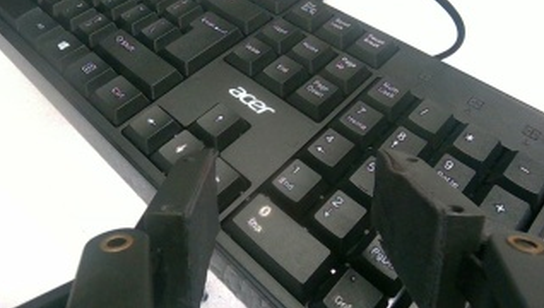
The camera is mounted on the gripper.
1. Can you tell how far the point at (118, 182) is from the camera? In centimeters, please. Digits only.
15.3
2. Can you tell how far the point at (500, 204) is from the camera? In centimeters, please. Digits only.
12.4
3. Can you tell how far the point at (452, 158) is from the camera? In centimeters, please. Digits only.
13.4
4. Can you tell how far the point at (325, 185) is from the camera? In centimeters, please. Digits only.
13.2
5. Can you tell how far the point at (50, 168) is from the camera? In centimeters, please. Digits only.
15.7
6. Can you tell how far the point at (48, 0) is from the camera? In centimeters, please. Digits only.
19.7
